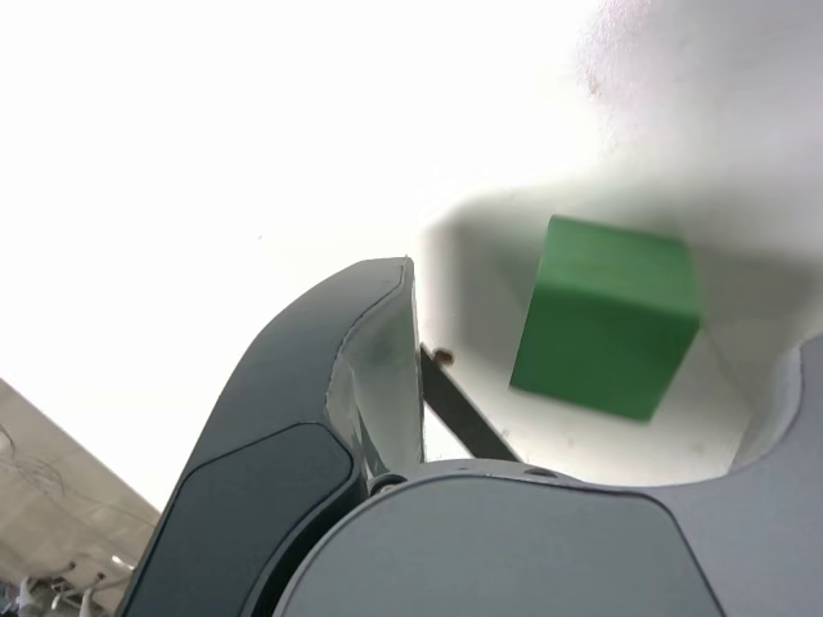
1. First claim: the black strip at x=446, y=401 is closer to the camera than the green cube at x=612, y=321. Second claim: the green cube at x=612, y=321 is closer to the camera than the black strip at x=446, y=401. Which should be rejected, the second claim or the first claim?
The first claim
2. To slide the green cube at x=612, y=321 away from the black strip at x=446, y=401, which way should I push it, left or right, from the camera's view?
Right
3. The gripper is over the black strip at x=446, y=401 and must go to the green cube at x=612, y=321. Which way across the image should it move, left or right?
Right
